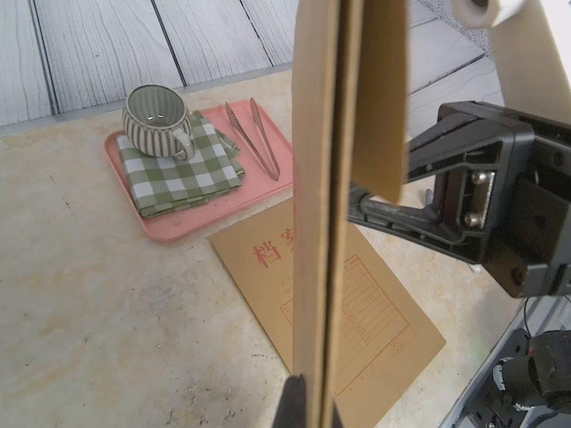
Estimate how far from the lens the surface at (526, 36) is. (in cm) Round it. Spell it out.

Twelve centimetres

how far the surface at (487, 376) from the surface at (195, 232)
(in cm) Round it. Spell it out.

Fifty centimetres

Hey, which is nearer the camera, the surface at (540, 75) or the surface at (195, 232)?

The surface at (540, 75)

